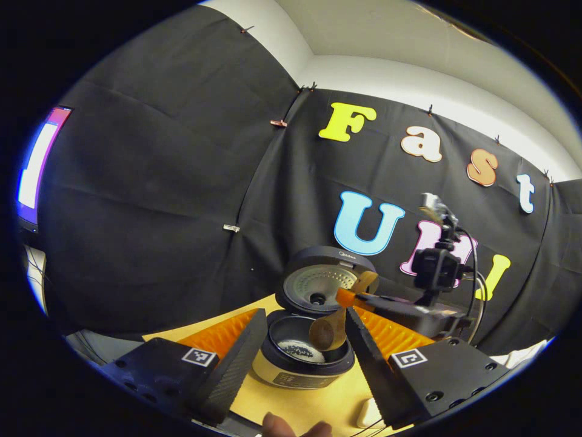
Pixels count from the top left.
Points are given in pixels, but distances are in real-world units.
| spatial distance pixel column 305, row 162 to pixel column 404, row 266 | 83.2 cm. |
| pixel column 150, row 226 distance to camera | 67.7 cm. |
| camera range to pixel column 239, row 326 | 11.0 cm. |
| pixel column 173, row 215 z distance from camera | 76.9 cm. |
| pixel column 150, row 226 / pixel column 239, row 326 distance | 80.5 cm. |
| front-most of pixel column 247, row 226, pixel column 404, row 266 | Pixel column 404, row 266. |
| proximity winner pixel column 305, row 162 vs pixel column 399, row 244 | Pixel column 399, row 244. |
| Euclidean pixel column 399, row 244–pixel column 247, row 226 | 83.3 cm. |
